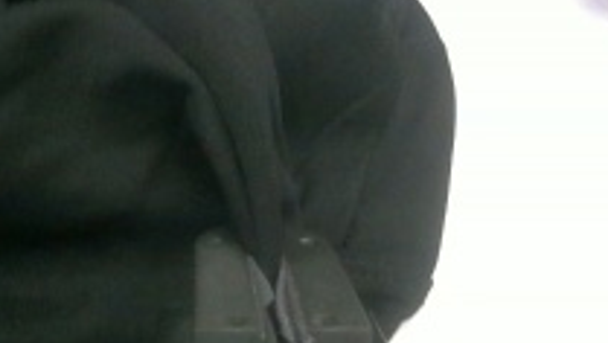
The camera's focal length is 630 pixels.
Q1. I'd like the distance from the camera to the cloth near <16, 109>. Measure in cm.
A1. 12.3

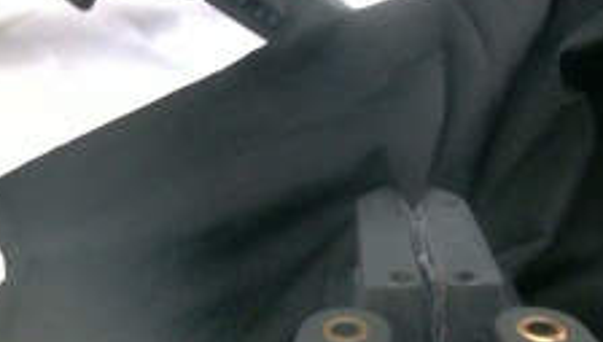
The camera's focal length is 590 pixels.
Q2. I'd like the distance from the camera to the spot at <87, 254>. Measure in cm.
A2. 14.5

